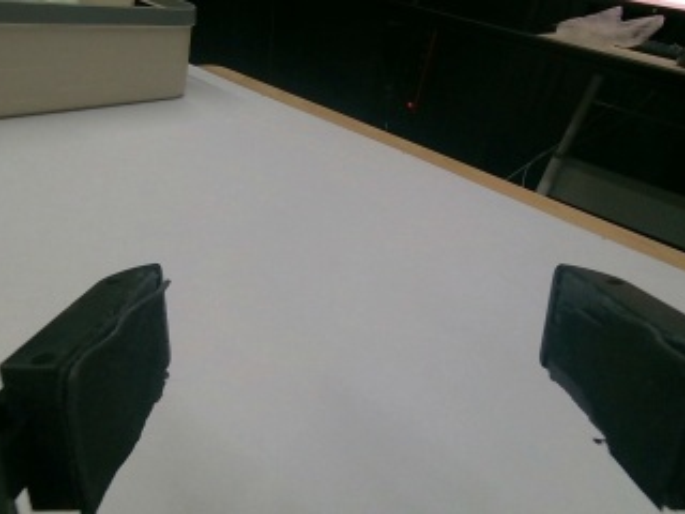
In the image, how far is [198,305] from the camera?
230 millimetres

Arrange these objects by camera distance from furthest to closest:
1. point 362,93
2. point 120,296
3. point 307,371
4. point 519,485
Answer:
point 362,93 → point 307,371 → point 519,485 → point 120,296

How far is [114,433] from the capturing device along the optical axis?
7.0 centimetres

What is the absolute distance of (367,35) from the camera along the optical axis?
1530 millimetres

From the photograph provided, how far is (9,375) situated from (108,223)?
0.781 feet

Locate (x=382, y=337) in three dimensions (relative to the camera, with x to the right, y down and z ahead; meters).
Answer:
(0.020, 0.042, 0.243)

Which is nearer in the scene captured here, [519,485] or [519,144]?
[519,485]

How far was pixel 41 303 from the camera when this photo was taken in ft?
0.691

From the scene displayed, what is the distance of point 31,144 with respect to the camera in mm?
340

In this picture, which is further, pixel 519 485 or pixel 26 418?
pixel 519 485

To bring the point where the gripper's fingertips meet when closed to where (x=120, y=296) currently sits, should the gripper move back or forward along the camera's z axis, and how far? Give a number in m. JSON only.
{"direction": "back", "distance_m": 0.034}

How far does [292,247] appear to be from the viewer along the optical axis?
0.291 m

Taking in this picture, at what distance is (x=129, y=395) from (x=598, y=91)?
68.34 inches

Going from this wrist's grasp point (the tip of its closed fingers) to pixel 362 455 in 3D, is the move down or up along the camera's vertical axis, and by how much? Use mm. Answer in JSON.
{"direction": "down", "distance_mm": 71}

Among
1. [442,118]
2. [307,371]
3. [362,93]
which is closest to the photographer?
[307,371]

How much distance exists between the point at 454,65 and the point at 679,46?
2.365ft

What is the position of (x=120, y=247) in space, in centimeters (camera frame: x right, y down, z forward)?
(-12.5, -0.5, 25.5)

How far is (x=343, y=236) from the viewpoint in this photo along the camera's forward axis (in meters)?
0.318

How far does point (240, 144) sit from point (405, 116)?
1704 mm

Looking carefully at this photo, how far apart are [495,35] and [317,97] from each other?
742 mm

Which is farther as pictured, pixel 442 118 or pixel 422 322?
pixel 442 118

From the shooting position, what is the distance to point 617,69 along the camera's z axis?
3.228 ft

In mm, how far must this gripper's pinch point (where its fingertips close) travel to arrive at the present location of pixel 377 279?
174

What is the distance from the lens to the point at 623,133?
1.508 metres

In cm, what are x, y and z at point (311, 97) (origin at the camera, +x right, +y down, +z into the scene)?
(-11.2, -57.1, 165.9)

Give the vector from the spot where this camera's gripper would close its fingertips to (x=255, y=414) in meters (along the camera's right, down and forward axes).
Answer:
(-0.038, 0.058, 0.075)

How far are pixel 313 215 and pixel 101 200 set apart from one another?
0.142 m
